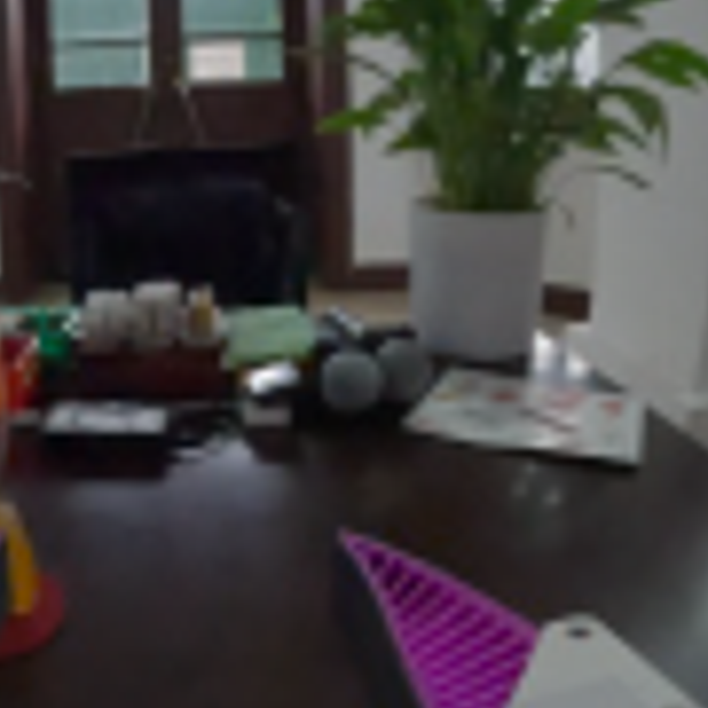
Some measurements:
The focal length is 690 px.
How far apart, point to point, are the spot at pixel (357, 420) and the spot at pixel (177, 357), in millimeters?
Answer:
188
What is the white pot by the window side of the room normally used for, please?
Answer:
It is normally used for holding a growing plant.
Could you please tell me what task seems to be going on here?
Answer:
No particular task is clear, as the photo just shows a dark table with various items on it.
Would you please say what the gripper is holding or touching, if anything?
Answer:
No gripper can be clearly made out, so I can't see it holding or touching anything.
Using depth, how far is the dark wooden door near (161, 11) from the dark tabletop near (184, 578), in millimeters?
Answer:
4184
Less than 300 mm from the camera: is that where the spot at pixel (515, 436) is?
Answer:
No.
